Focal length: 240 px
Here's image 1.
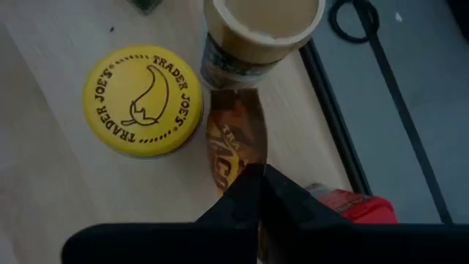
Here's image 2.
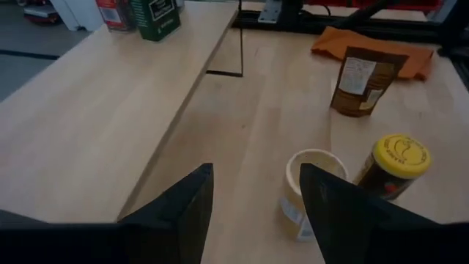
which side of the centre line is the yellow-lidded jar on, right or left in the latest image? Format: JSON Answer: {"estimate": "right"}
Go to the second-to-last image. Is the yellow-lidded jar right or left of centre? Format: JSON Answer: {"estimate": "left"}
